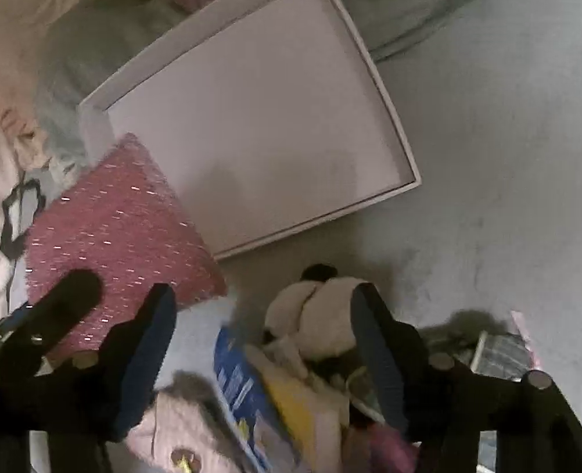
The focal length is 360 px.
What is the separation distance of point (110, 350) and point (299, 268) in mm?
189

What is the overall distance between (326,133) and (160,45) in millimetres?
174

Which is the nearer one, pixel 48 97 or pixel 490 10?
pixel 490 10

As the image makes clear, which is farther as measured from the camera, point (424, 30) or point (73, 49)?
point (73, 49)

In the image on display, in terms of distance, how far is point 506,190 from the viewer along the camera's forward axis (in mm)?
206

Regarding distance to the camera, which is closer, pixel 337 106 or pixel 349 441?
pixel 349 441

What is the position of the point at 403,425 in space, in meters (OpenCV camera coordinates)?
(0.027, 0.045, 0.073)

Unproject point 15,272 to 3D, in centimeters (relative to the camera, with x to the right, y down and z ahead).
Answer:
(-47.7, 7.8, 48.8)

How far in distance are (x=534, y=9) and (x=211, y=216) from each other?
0.351 meters

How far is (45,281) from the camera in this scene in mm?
129

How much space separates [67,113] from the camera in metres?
0.359

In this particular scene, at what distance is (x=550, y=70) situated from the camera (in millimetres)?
203

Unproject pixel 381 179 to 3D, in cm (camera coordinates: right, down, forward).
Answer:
(6.2, -3.7, 23.5)

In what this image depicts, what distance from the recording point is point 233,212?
28.1 centimetres

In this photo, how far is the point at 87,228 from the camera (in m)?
0.138

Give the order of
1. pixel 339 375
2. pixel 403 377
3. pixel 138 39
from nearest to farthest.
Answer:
pixel 403 377 < pixel 339 375 < pixel 138 39

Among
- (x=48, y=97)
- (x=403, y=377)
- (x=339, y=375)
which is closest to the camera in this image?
(x=403, y=377)

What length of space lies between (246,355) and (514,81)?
273 mm

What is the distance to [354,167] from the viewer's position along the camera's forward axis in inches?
9.56

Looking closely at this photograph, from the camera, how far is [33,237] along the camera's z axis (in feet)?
0.438

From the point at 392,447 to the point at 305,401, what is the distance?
5.3cm

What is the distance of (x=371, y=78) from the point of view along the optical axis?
23.9 centimetres

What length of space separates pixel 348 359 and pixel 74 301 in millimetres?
152
